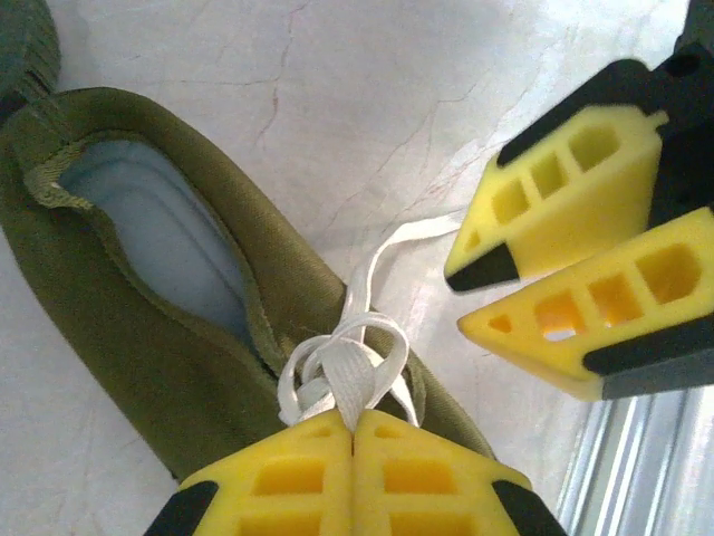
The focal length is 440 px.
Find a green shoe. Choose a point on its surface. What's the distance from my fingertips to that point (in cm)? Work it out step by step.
Where the fingertips would meet: at (354, 435), depth ≈ 9.3 cm
Green shoe: at (167, 268), depth ≈ 16.5 cm
Forward = object depth - fingertip depth = 16.5 - 9.3 = 7.2 cm
Right of the fingertips ≈ -7.0 cm
Down from the fingertips ≈ -3.5 cm
Total distance = √(forward² + right² + down²) = √(7.2² + (-7.0)² + (-3.5)²) = 10.6 cm
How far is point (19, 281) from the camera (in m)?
0.166
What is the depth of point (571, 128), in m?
0.108
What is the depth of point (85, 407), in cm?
17.2
